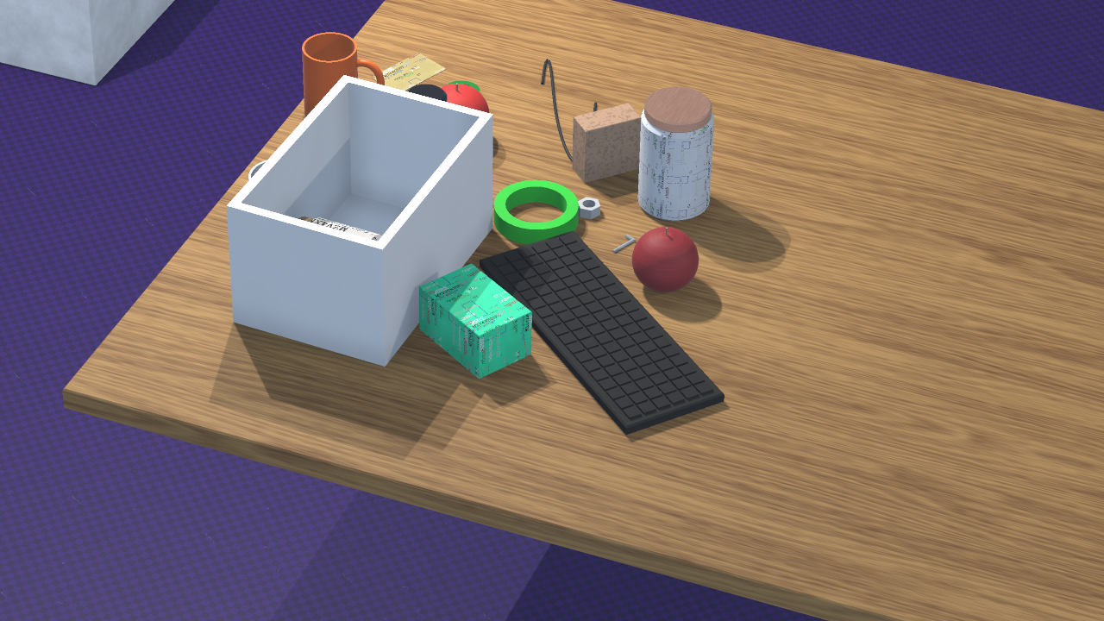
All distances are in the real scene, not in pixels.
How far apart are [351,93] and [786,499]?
77.4 centimetres

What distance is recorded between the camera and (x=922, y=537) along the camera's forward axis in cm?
349.9

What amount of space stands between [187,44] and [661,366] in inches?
82.37

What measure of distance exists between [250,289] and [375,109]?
0.987 feet

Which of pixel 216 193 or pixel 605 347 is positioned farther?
pixel 216 193

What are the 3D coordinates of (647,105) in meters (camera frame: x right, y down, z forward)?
(0.116, -0.250, 3.893)

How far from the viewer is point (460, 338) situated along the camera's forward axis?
145.81 inches

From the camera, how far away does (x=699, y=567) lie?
346.0 cm

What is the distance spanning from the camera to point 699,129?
152.80 inches

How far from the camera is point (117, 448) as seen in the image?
4.714m

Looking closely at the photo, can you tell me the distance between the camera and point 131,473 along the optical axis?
183.81 inches

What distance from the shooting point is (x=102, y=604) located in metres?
4.449

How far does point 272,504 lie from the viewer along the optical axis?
4620mm

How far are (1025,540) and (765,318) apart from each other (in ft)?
1.544

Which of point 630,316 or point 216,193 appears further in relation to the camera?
point 216,193

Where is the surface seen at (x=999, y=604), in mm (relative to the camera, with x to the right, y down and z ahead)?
(479, 314, 3417)
